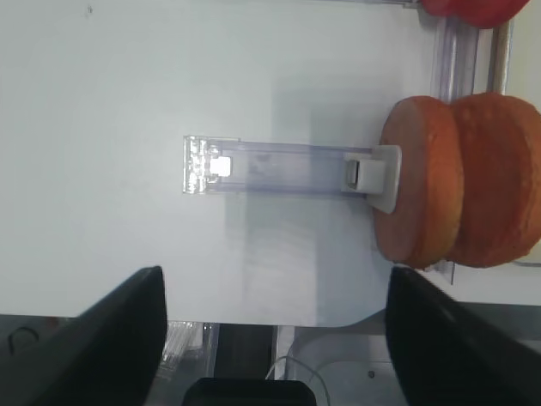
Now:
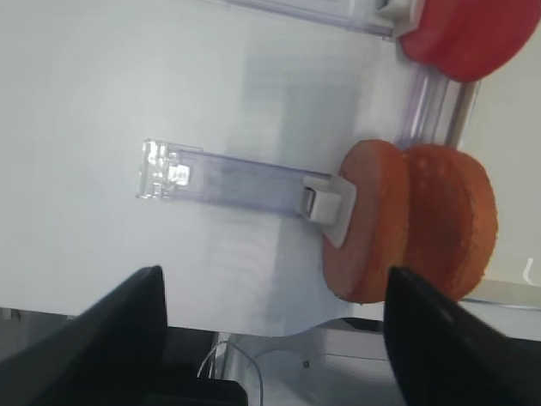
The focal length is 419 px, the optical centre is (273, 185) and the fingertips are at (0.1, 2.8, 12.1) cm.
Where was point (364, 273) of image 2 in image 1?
[421, 227]
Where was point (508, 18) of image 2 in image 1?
out of view
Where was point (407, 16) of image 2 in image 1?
out of view
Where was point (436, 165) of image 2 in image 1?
[481, 111]
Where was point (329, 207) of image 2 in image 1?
[375, 174]
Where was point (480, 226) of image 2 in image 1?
[539, 161]
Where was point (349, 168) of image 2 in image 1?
[389, 133]
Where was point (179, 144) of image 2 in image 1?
[216, 137]
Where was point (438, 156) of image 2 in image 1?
[482, 102]
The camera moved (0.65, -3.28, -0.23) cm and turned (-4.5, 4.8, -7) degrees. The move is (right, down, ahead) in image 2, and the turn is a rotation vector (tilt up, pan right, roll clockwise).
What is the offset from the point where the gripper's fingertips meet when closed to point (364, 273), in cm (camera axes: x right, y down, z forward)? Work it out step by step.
Match in image 1: (421, 227)
Lens distortion: small
Corrected for the turn = (421, 227) rotated by (4.5, -4.8, 7) degrees = (378, 208)
Shift in y = 208 − 273 = -65 px
Pixels from centre = 208 − 185 = 23 px
Depth = (focal length × move down − pixels from centre × move ahead) ÷ shift = (419 × (-3.28) − 23 × (-0.23)) ÷ (-65) = (-1374.32 − (-5.29)) ÷ (-65) = -1369.03 ÷ (-65) = 21.1 cm
Right of the camera = (x − centre x) × depth ÷ focal length = (364 − 273) × 21.1 ÷ 419 = 4.6 cm
Down from the camera = (y − centre y) × depth ÷ focal length = (273 − 185) × 21.1 ÷ 419 = 4.4 cm
Offset = (right, down, depth) − fingertips = (4.6, 4.4, 21.1) − (0.1, 2.8, 12.1) = (4.5, 1.6, 9.0) cm
Between the fingers? no
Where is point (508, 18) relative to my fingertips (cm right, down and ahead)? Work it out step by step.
Match in image 1: out of view, so can't triangulate
Estimated depth ≈ 20.1 cm
Right of the camera = (x − centre x) × depth ÷ focal length = (508 − 273) × 20.1 ÷ 419 = 11.3 cm
Down from the camera = (y − centre y) × depth ÷ focal length = (18 − 185) × 20.1 ÷ 419 = -8.0 cm
Offset = (right, down, depth) − fingertips = (11.3, -8.0, 20.1) − (0.1, 2.8, 12.1) = (11.2, -10.8, 8.0) cm
Between the fingers? no
